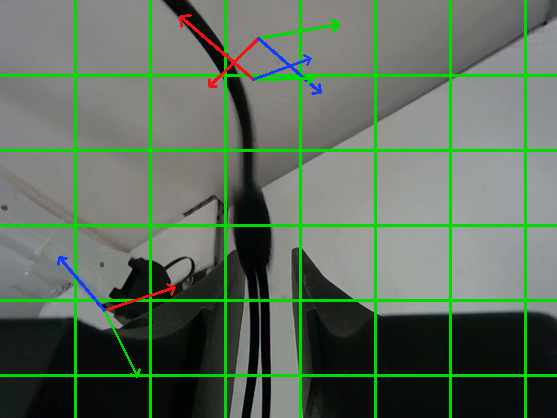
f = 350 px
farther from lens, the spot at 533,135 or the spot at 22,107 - the spot at 22,107
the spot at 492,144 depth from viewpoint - 43.9 cm
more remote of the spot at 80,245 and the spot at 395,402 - the spot at 80,245
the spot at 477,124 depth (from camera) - 47.5 cm
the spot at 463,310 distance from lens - 33.5 cm
